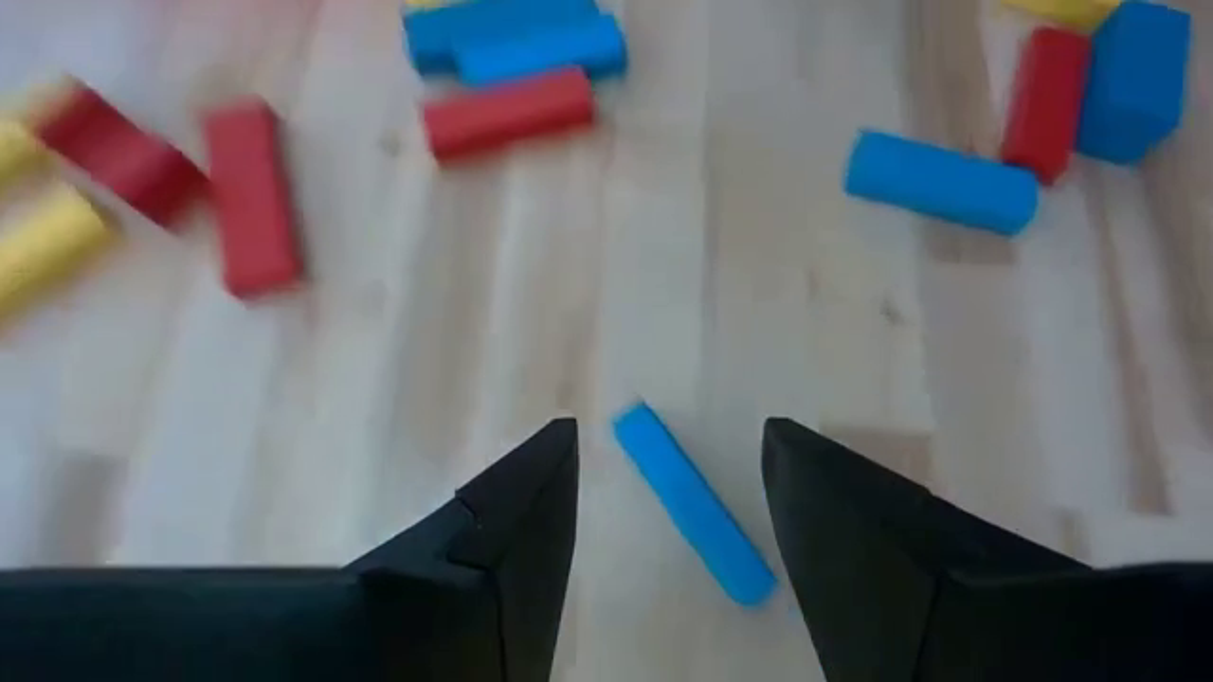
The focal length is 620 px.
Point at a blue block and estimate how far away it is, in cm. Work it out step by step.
Location: (709, 529)
Edge pixels: (624, 413), (762, 600)
Size in the image = sqrt((762 - 624)**2 + (600 - 413)**2) = 232 px
True size ~ 7.6 cm
Distance = focal length * true size / size in the image = 620 * 7.6 / 232 = 20.3 cm
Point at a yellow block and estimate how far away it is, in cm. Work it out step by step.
Location: (61, 233)
Edge pixels: (19, 220), (61, 280)
Size in the image = sqrt((61 - 19)**2 + (280 - 220)**2) = 73 px
True size ~ 3.0 cm
Distance = focal length * true size / size in the image = 620 * 3.0 / 73 = 25.5 cm
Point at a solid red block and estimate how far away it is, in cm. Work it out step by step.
Location: (262, 268)
Edge pixels: (215, 205), (288, 192)
Size in the image = sqrt((288 - 215)**2 + (205 - 192)**2) = 74 px
True size ~ 3.0 cm
Distance = focal length * true size / size in the image = 620 * 3.0 / 74 = 25.1 cm
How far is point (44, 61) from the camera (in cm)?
30.0
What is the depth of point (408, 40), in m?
0.285
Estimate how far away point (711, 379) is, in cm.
24.7
